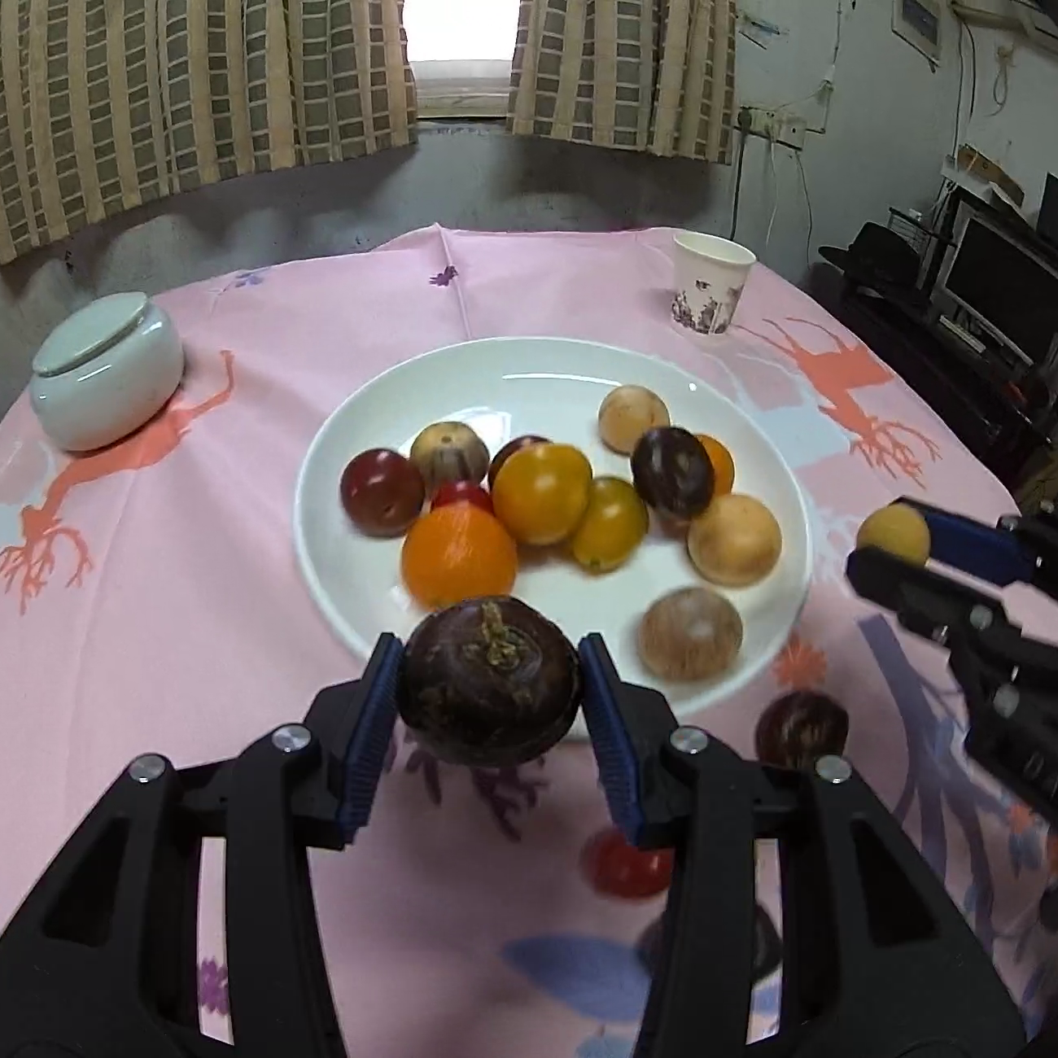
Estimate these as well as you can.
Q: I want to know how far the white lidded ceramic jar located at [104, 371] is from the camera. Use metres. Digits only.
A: 0.26
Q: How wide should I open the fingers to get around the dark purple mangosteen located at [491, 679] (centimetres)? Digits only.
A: 4
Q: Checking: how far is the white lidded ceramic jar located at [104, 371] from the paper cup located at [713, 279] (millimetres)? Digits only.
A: 453
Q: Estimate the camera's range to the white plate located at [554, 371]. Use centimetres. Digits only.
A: 31
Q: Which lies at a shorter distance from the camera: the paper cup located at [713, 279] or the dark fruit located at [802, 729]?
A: dark fruit
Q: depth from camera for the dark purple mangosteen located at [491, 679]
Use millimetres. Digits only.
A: 99
